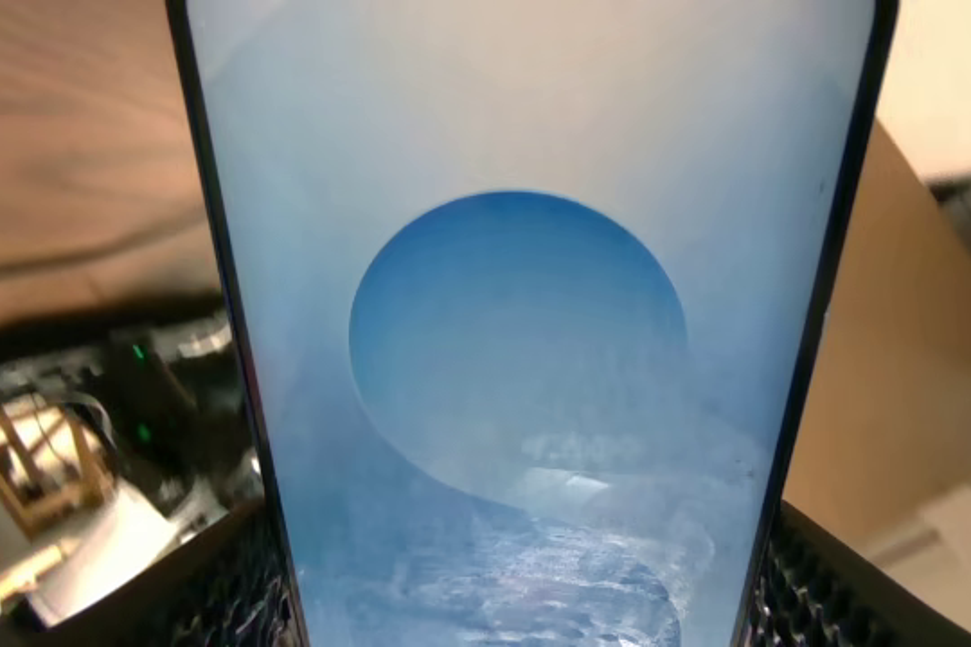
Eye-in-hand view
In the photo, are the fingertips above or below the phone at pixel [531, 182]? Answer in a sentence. In the photo, the fingertips are below the phone at pixel [531, 182].
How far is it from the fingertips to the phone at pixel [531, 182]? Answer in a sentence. Right now, the phone at pixel [531, 182] is 0.057 metres from the gripper tips.
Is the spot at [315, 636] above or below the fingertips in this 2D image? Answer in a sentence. The spot at [315, 636] appears below the fingertips in the 2D image.
